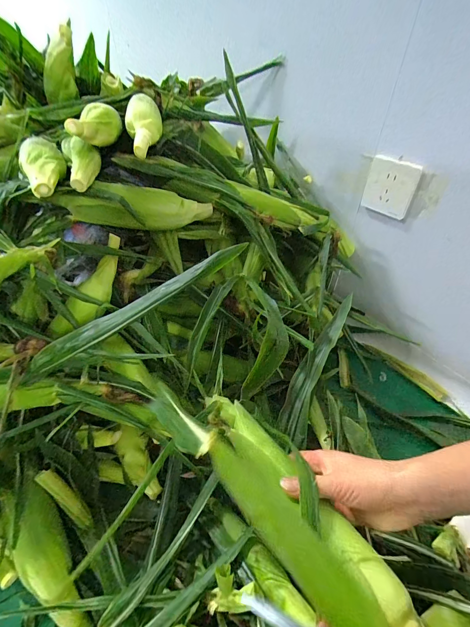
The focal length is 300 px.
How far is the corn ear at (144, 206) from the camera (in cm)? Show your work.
Opposite edges: (52, 196), (209, 217)
True size ≈ 25.5 cm
Apparent size = √((209 − 52)² + (217 − 196)²) = 158 px
Distance from the camera = focal length × true size / apparent size = 300 × 25.5 / 158 = 48.4 cm
